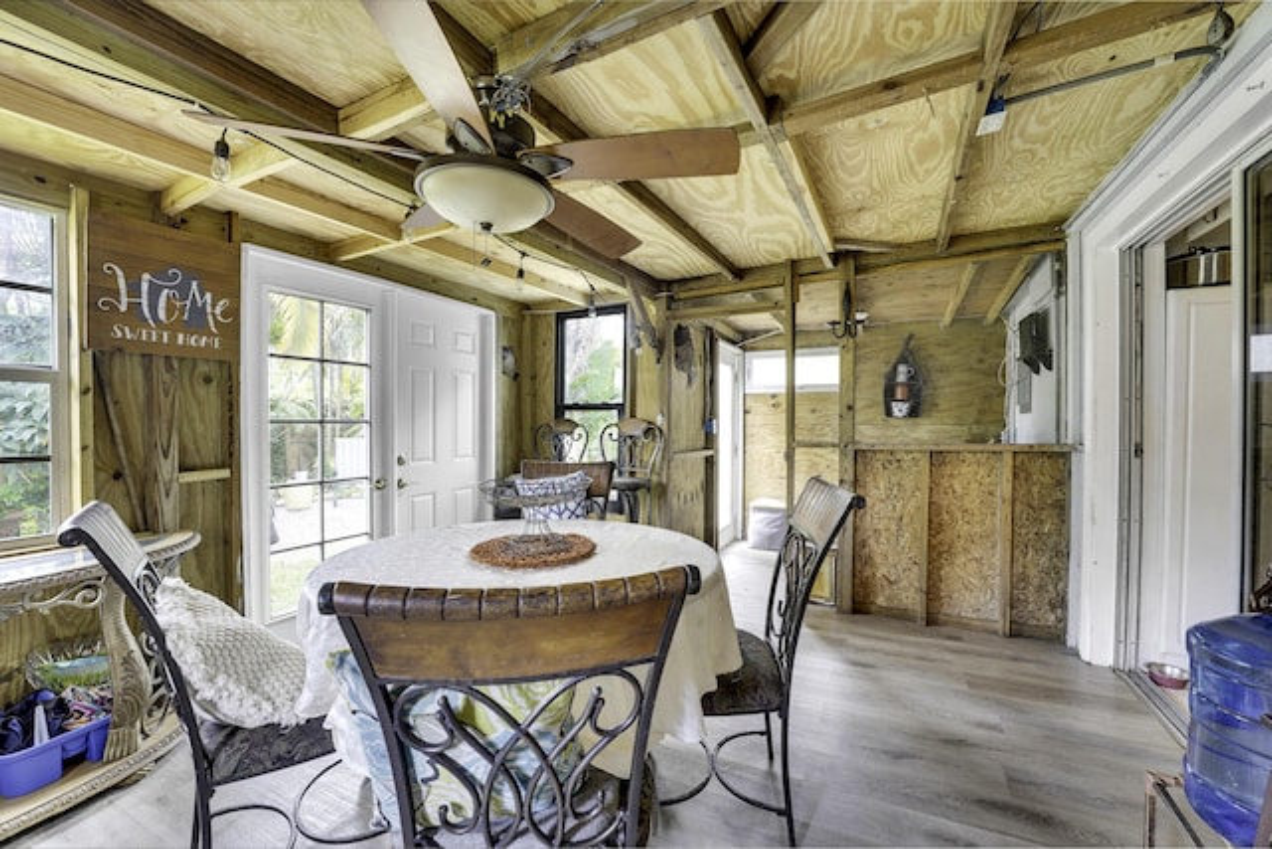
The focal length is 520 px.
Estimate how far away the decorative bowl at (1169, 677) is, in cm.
219.4
